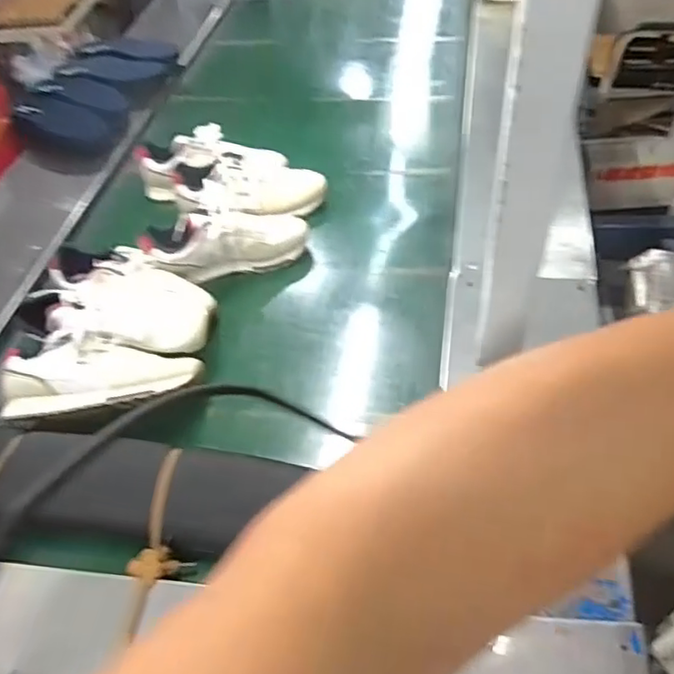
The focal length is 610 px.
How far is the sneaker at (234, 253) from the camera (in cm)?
111.8
